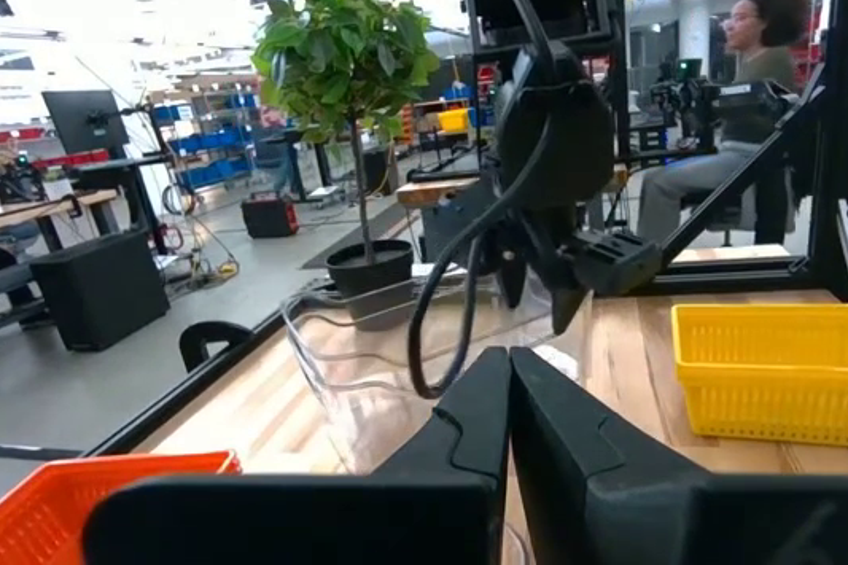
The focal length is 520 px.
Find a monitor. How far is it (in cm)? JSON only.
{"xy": [85, 110], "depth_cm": 394.7}
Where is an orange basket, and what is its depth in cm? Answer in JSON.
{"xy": [27, 532], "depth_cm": 36.9}
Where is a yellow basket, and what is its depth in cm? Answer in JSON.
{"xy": [799, 373], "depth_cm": 36.8}
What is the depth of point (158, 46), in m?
4.611
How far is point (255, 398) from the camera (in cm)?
59.7
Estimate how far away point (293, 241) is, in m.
5.282
